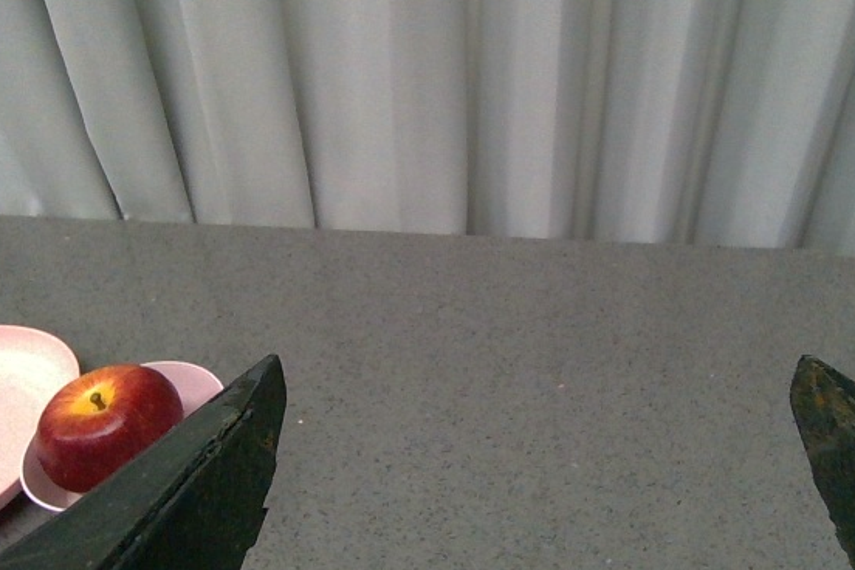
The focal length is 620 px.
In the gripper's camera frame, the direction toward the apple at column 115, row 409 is down.
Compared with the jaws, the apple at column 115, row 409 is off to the left.
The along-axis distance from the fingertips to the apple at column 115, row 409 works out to 7.1 inches.
